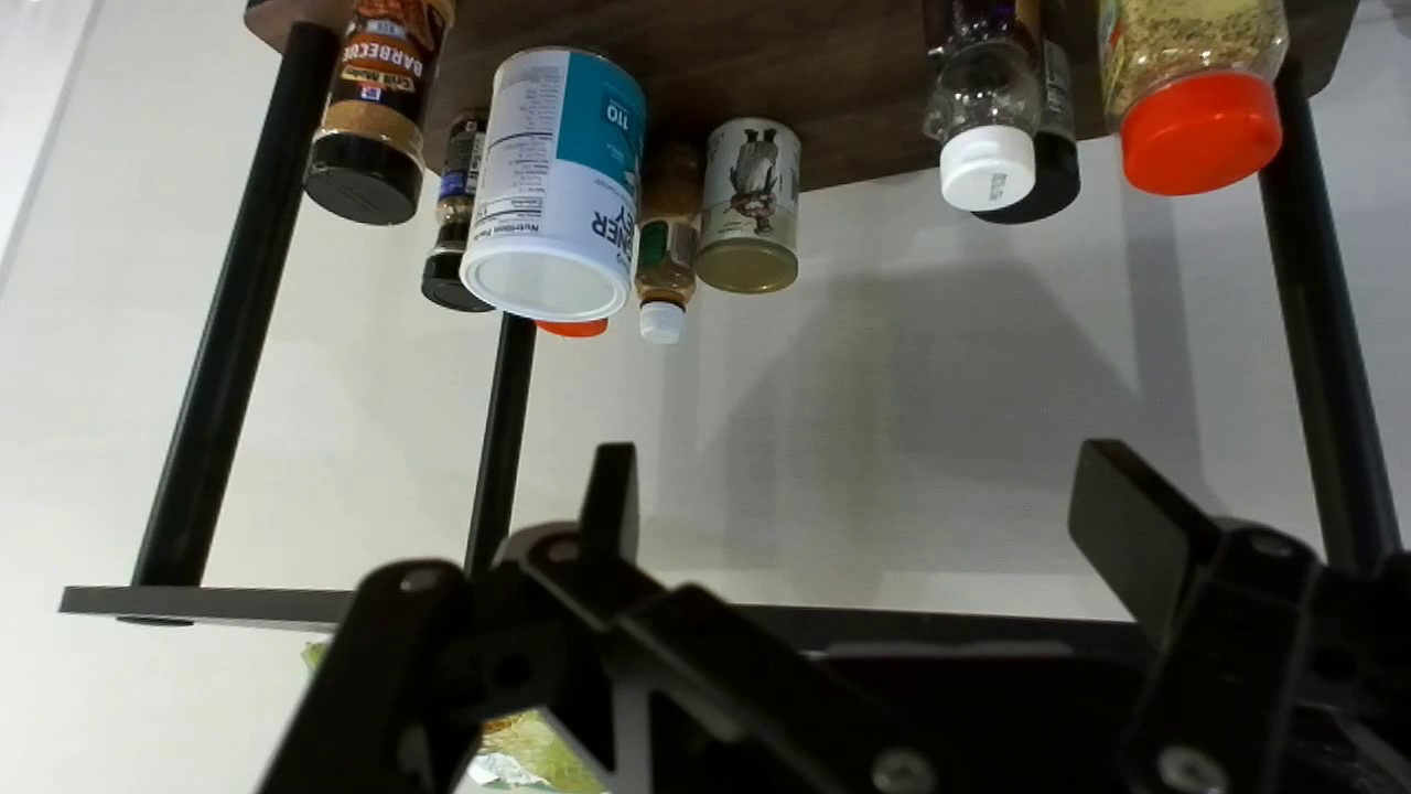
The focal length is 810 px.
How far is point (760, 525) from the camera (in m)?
0.682
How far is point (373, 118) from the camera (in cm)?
40.9
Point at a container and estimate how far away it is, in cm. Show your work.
Location: (546, 268)
Edges: (539, 318), (584, 52)
Span in pixels = √((584 − 539)² + (318 − 52)²) = 270 px
Actual span ≈ 16.7 cm
Depth = focal length × actual span ÷ span in pixels = 810 × 16.7 ÷ 270 = 50.1 cm
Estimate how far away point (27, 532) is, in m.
1.124
